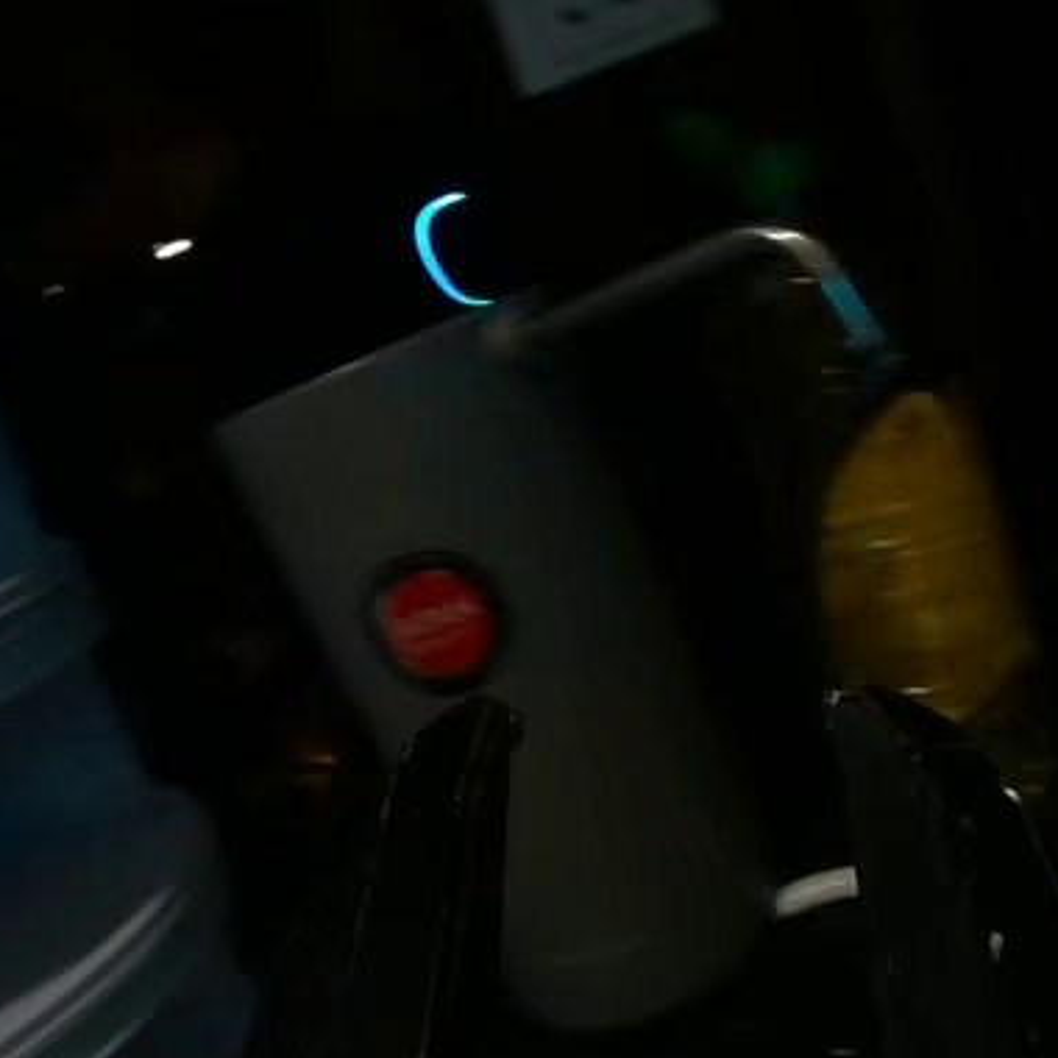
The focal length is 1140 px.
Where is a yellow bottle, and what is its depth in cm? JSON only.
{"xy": [920, 561], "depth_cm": 43.1}
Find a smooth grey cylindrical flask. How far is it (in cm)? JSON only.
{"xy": [611, 741], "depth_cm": 36.5}
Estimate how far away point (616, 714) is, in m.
0.365
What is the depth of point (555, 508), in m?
0.350
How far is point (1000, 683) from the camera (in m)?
0.437
